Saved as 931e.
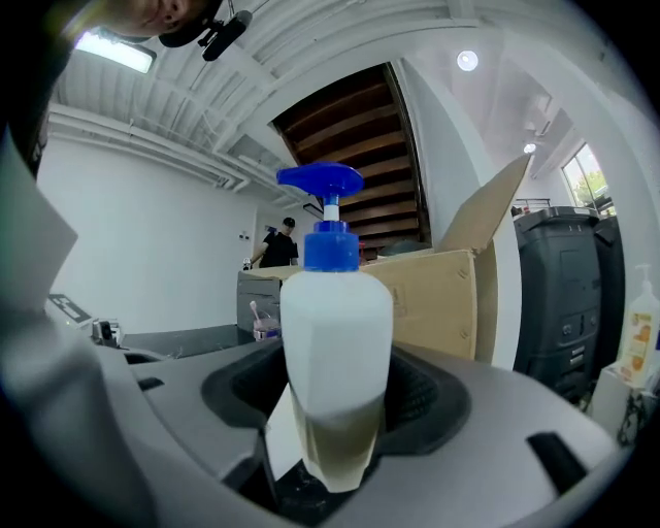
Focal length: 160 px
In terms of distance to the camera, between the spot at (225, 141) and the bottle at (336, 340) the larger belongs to the spot at (225, 141).
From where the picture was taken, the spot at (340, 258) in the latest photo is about 0.07 m away.
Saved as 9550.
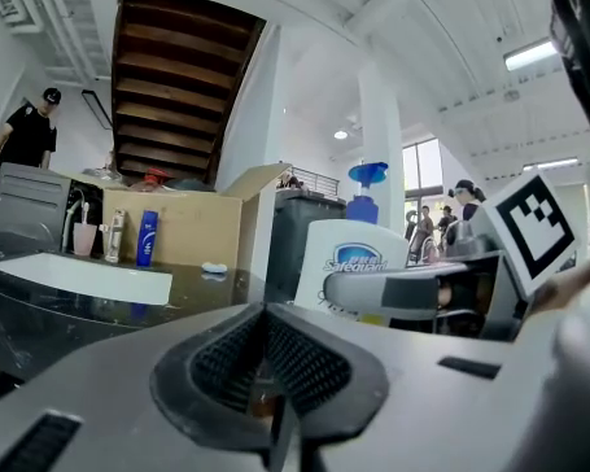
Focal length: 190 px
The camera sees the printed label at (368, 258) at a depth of 0.15 m.
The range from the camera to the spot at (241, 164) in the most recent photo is 1.49 m.
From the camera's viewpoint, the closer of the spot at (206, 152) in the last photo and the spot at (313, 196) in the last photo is the spot at (313, 196) in the last photo.
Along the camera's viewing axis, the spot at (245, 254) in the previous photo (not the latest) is 2.42 m out.
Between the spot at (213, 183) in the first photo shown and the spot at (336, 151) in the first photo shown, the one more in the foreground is the spot at (336, 151) in the first photo shown.
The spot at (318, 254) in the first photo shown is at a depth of 0.08 m.
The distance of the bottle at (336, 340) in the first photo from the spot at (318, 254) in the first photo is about 0.04 m.
